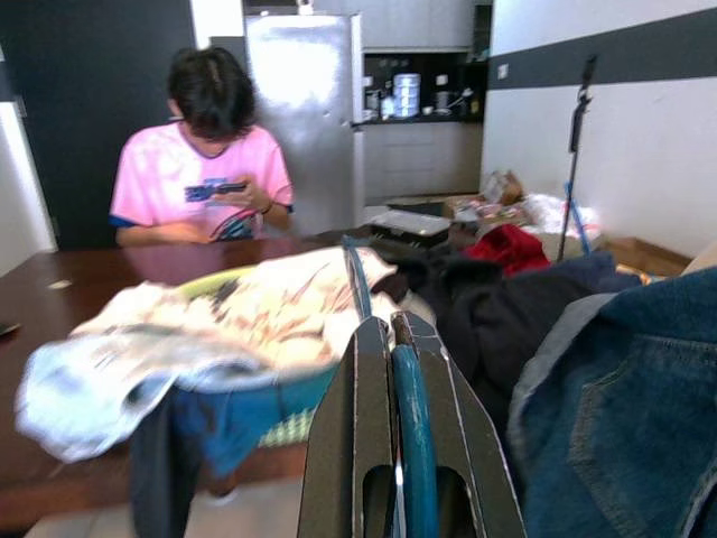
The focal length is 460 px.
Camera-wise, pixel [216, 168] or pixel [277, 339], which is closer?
pixel [277, 339]
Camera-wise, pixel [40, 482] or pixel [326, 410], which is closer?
pixel [326, 410]
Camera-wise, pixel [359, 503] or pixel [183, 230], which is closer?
pixel [359, 503]
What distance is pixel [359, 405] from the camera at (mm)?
76
